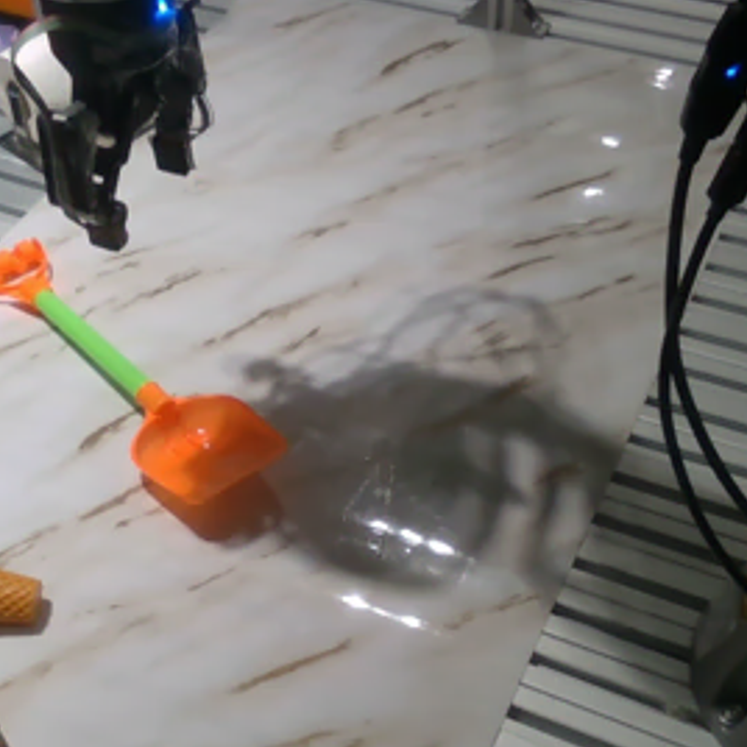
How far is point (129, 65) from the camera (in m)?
0.718
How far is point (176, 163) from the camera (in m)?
0.851
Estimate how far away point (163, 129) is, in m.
0.836
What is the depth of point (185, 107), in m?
0.817
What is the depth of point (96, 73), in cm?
71.9
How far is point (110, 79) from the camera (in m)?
0.734
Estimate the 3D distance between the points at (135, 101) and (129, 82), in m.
0.013
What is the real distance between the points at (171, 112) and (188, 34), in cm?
5.2
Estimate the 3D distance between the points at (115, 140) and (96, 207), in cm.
4.2
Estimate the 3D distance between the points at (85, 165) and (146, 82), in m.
0.072
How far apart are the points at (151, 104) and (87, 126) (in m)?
0.048
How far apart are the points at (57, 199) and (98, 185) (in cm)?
2.6
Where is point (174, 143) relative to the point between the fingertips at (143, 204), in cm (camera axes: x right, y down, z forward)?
1.9, -4.2, 0.9
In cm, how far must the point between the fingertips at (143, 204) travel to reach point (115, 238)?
4.9
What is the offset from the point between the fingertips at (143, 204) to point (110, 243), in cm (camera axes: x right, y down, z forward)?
-1.6, 3.1, -3.4
